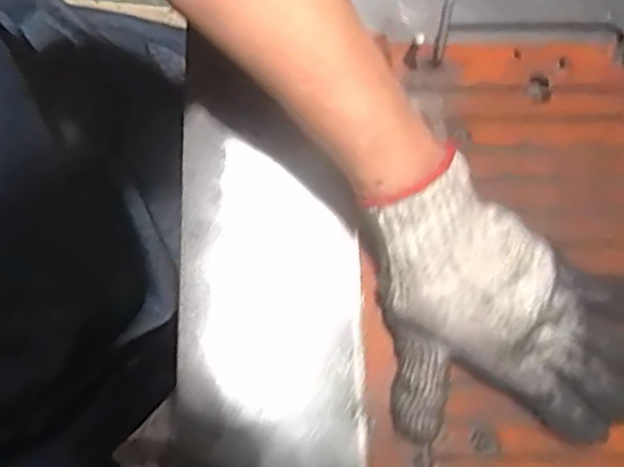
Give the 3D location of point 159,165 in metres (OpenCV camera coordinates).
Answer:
(-0.125, -0.056, 0.521)

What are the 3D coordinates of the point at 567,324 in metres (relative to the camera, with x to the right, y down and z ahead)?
(0.138, 0.049, 0.381)

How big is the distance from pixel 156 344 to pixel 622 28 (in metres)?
0.43

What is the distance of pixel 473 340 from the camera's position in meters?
0.36

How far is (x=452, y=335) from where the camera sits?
35.9 cm

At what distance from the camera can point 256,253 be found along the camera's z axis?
1.501 ft

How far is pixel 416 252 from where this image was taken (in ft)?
1.12

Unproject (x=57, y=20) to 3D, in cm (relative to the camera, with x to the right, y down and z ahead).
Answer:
(-20.1, -16.8, 48.9)

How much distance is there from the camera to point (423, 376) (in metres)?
0.37

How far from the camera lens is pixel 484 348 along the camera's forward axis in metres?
0.36

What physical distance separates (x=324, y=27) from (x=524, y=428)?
252 millimetres

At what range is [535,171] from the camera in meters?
0.42

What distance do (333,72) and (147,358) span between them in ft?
1.13

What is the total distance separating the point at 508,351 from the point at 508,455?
0.07 m

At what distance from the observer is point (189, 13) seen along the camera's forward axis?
308 millimetres

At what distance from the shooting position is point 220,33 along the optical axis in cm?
31.0
